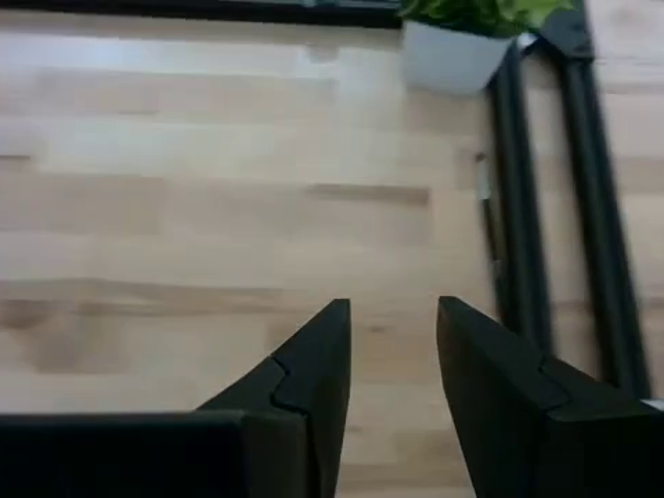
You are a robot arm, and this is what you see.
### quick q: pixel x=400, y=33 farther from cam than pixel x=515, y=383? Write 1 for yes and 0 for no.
1

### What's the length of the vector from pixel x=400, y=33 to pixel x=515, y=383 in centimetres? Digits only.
34.5

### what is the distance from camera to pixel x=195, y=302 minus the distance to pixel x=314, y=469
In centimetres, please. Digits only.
22.7

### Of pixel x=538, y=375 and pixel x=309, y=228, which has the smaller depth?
pixel x=538, y=375

